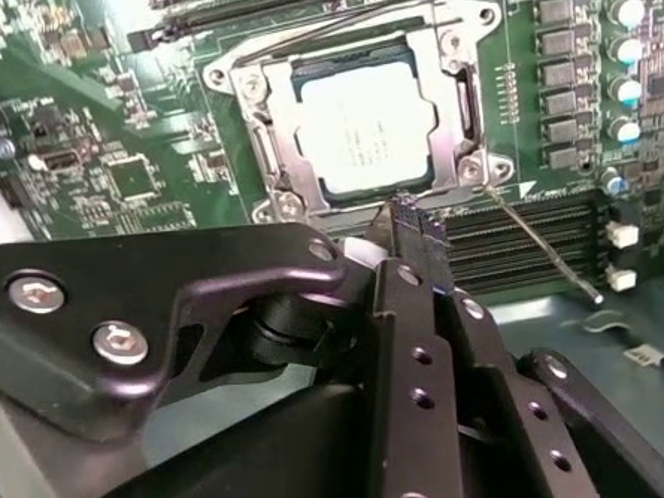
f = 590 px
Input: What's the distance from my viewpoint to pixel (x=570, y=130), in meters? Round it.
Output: 0.21
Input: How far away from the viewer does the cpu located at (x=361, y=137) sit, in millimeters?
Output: 212
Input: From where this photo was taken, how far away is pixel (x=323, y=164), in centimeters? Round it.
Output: 22
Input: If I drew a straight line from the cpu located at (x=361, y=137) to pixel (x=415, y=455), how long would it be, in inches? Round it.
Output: 6
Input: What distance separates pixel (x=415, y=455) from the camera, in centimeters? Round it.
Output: 7
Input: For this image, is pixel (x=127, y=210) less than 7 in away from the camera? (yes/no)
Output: no
